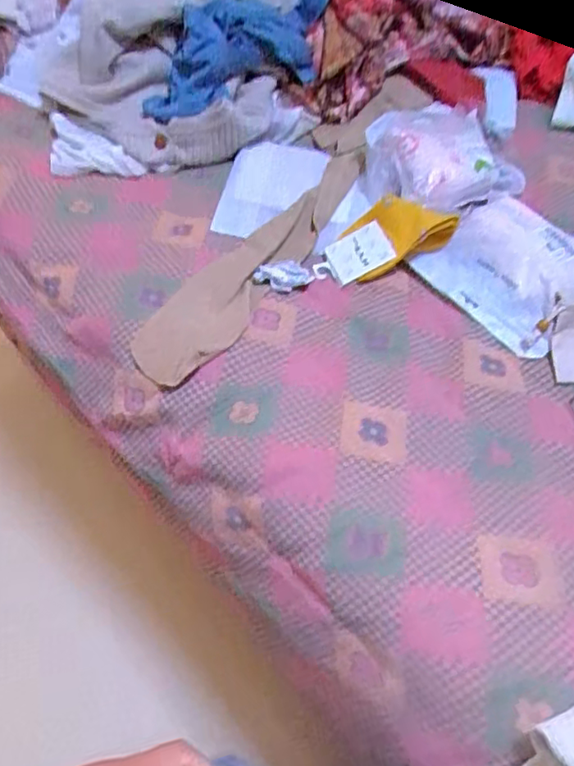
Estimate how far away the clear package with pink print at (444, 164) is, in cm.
72.4
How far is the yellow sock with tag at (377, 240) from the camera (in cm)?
64.7
